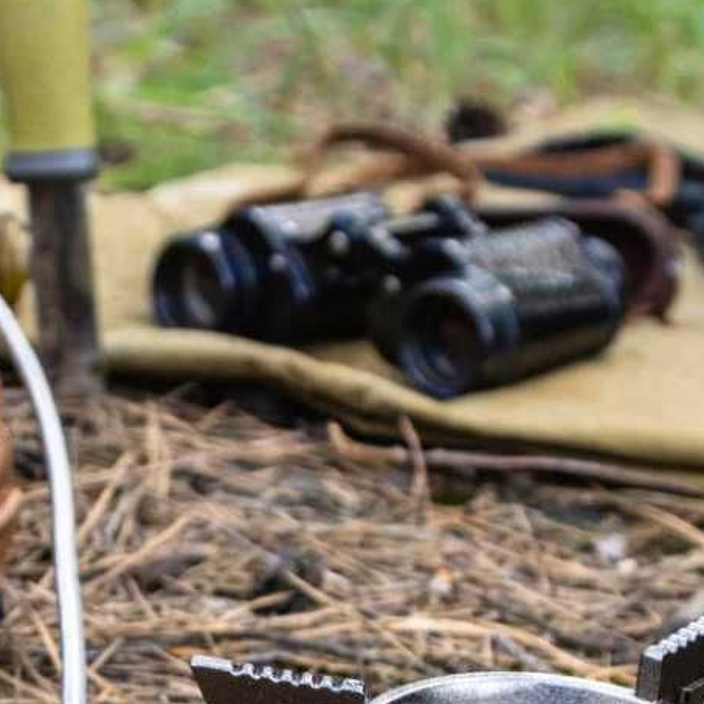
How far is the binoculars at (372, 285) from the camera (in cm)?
82.1
